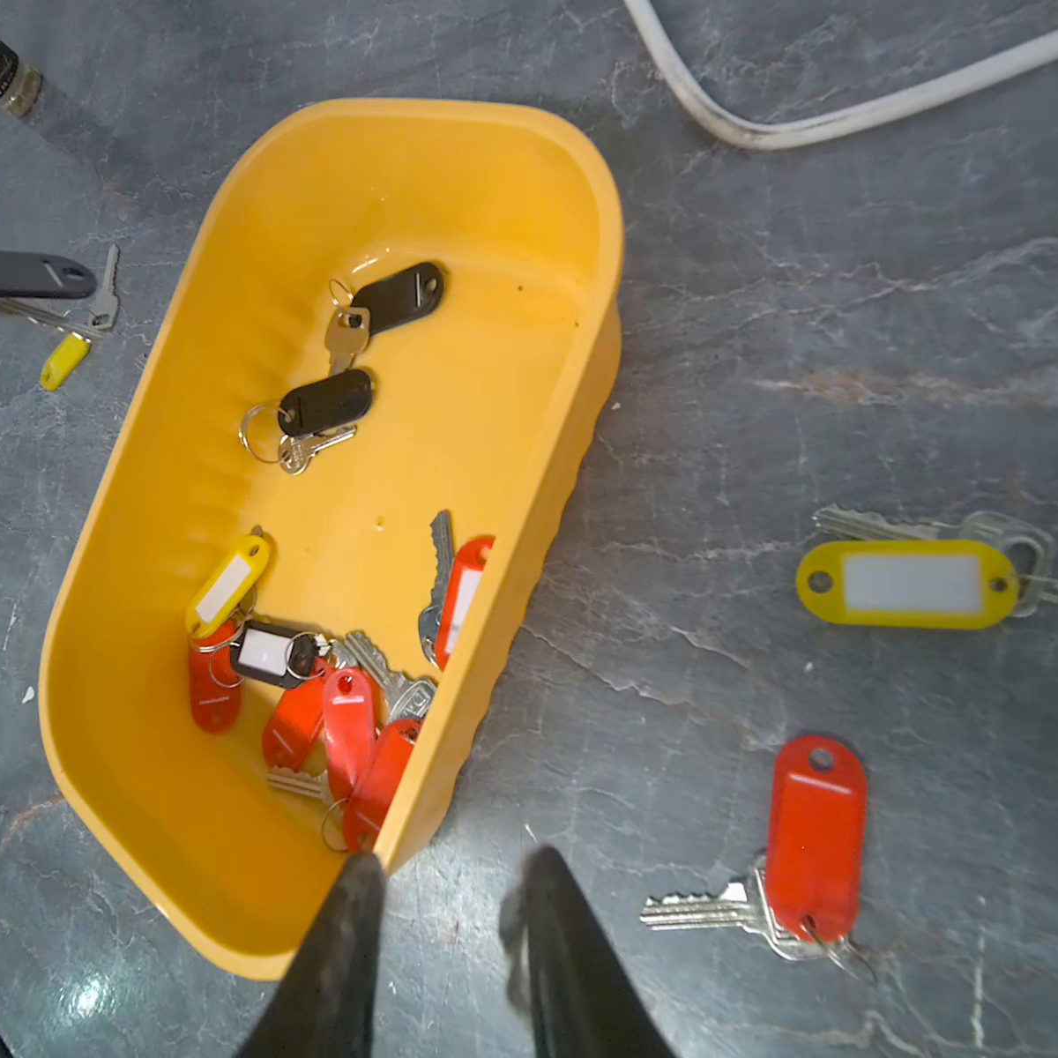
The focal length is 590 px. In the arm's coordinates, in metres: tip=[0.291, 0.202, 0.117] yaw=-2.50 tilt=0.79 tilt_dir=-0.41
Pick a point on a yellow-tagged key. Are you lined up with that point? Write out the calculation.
Yellow-tagged key: at (867, 582)
Where the gripper would land if lowered straight down: (607, 762)
Error right in the image ≈ 0.076 m
Error up in the image ≈ 0.051 m
Image right, in the arm's axes = (cos(yaw), sin(yaw)) = (cos(-2.50), sin(-2.50)) = (-0.801, -0.598)
Image up, in the arm's axes = (-sin(yaw), cos(yaw)) = (0.598, -0.801)
Move = error right · image right + error up · image up = 0.076 · (-0.801, -0.598) + 0.051 · (0.598, -0.801) = (-0.030, -0.086) m
New position = tip + move = (0.291, 0.202) + (-0.030, -0.086) = (0.261, 0.116) m
Distance to move = √((-0.030)² + (-0.086)²) = 0.091 m
Lined up (within 0.02 m)? 0.091 ≥ 0.02, so no
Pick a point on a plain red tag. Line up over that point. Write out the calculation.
Plain red tag: at (814, 857)
Where the gripper would land if lowered straight down: (607, 762)
Error right in the image ≈ 0.055 m
Error up in the image ≈ -0.018 m
Image right, in the arm's axes = (cos(yaw), sin(yaw)) = (cos(-2.50), sin(-2.50)) = (-0.801, -0.598)
Image up, in the arm's axes = (-sin(yaw), cos(yaw)) = (0.598, -0.801)
Move = error right · image right + error up · image up = 0.055 · (-0.801, -0.598) + (-0.018) · (0.598, -0.801) = (-0.055, -0.018) m
New position = tip + move = (0.291, 0.202) + (-0.055, -0.018) = (0.236, 0.184) m
Distance to move = √((-0.055)² + (-0.018)²) = 0.058 m
Already lined up (within 0.02 m)? 0.058 ≥ 0.02, so no
